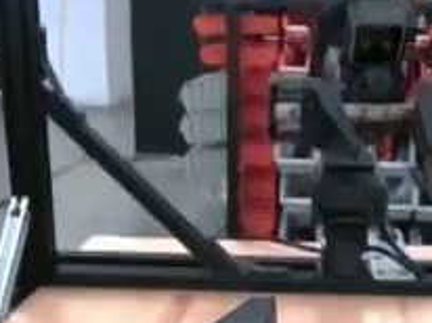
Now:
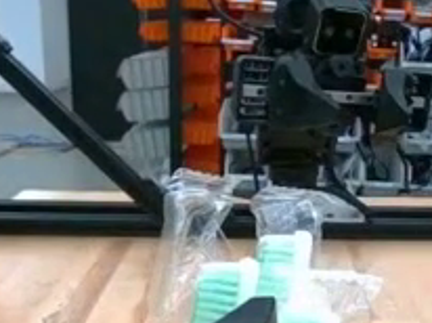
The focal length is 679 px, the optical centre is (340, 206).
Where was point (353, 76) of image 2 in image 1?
moved
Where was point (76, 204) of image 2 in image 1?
[141, 256]
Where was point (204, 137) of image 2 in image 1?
[260, 159]
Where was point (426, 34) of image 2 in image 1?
out of view
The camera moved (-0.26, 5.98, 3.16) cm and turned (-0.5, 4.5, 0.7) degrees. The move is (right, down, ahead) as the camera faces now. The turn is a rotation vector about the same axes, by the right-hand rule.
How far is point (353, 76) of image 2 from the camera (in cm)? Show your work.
Match in image 1: it moved, so can't triangulate
Estimated depth ≈ 59.8 cm
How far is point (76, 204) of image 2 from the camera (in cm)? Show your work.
Match in image 1: (141, 256)
Lens distortion: small
With the camera's turn undone = (141, 256) rotated by (0.5, -4.5, -0.7) degrees = (82, 254)
Shift in y = 254 − 204 = 50 px
Pixels from centre = 254 − 206 = 48 px
Depth = (focal length × move down − pixels from centre × move ahead) / shift = (679 × 5.98 − 48 × 3.16) / 50 = (4060.42 − 151.68) / 50 = 3908.74 / 50 = 78.2 cm
